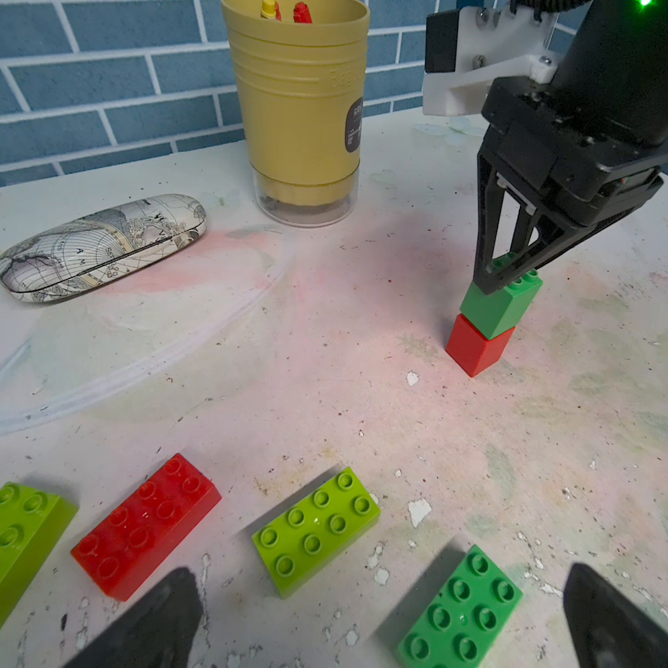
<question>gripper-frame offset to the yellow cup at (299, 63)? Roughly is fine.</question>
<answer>left: 6 centimeters, up: 15 centimeters, forward: 28 centimeters</answer>
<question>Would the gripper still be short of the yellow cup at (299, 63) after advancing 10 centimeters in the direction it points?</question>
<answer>yes</answer>
